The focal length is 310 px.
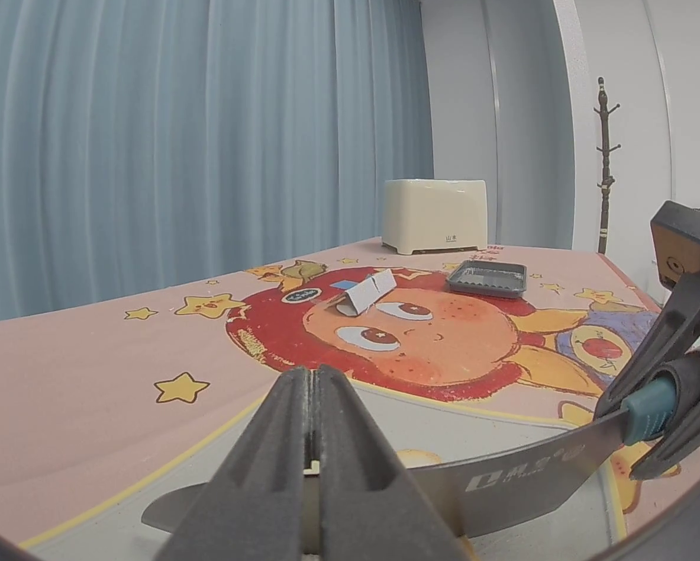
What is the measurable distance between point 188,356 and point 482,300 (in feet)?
1.09

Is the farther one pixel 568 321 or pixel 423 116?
pixel 423 116

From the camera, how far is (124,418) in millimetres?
150

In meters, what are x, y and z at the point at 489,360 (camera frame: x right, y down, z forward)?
(0.113, 0.067, 0.246)

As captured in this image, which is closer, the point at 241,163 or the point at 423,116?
the point at 241,163

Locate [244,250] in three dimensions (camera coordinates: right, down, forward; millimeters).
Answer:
(-388, -102, 1090)

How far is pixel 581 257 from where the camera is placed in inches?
22.87

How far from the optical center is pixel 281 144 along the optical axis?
113.9cm

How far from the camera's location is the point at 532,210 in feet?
7.66

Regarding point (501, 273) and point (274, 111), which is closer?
point (501, 273)

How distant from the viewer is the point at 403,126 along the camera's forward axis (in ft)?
6.84

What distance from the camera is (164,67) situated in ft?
2.18

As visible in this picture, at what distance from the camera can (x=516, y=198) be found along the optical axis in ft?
7.81

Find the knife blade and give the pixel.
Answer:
(505,480)

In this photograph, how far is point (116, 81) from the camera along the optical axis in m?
0.58

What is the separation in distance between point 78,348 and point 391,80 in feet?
7.41

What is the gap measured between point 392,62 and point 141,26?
1.78 meters

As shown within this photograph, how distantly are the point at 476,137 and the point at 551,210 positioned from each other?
87.4 cm
